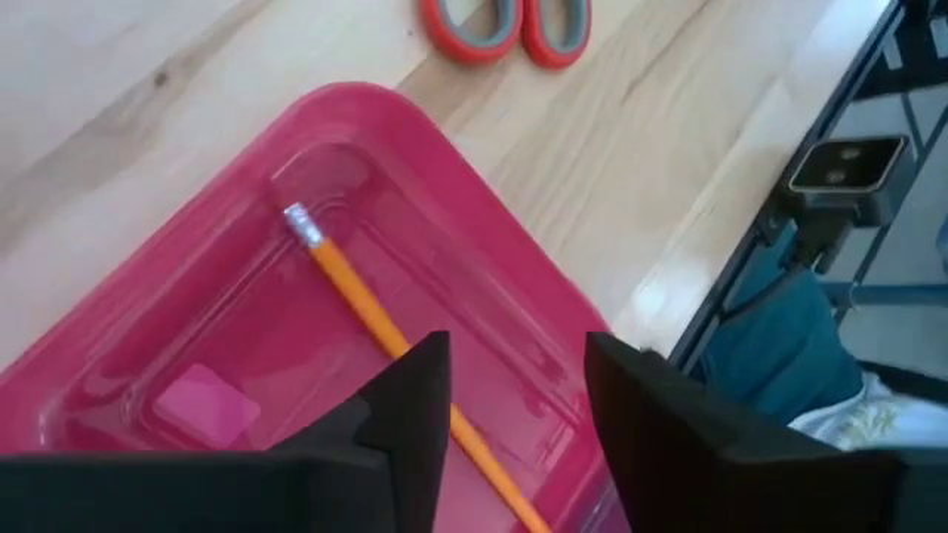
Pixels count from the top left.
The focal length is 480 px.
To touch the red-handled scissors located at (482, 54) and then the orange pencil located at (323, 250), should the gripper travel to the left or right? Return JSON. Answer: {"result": "left"}
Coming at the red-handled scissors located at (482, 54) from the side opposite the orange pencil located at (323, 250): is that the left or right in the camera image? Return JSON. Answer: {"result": "right"}
